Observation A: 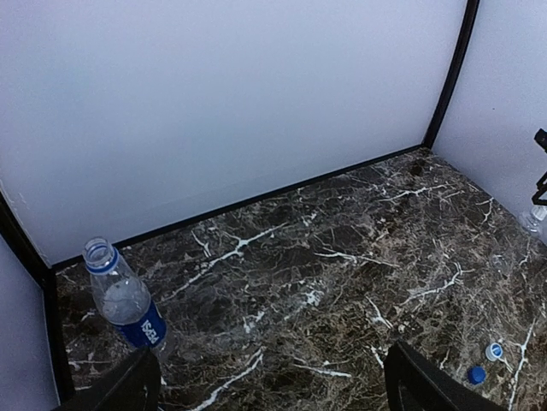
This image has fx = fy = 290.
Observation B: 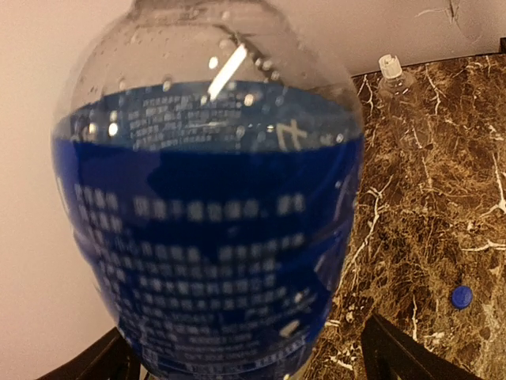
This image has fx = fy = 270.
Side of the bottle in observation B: right.
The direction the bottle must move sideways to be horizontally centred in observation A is right.
